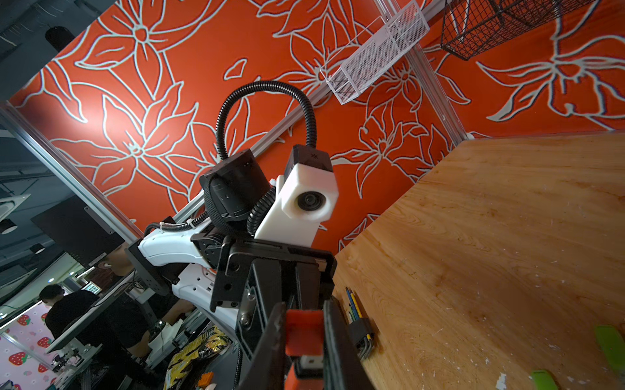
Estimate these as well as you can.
### At what distance from the camera does the point at 283,149 appear? Give it in inches. Leave out the unit.
27.9

### i need the depth for the point at 431,191
Give it in inches. Leave out the unit.
25.8

### Find the depth of the point at 145,187. Give it in inches. Leave out the unit.
26.3

### does the point at 221,43 exceed 50 in in distance from the camera
(yes/no)
no

### Tell me the distance from the camera to the point at 372,302. Give it in inches. Leave out the unit.
19.4

### In this picture, how far from the camera is the point at 229,365? Give it in inches. Leave out the unit.
25.8

### Now find how far the point at 221,43 is from the point at 283,149. Give it in inches. Leave out the unit.
13.1

